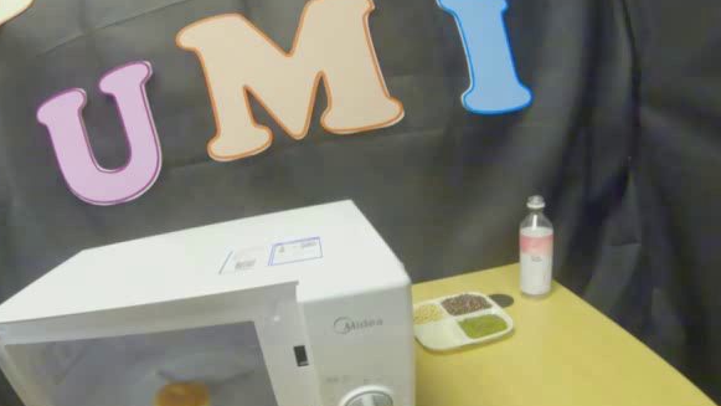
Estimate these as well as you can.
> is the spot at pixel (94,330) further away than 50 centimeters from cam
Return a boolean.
false
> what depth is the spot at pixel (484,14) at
Roughly 69.3 centimeters.
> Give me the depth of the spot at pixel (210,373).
Roughly 46.3 centimeters from the viewpoint.
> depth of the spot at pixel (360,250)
Depth: 34.1 centimeters.
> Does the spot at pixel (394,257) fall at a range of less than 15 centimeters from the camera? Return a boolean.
false
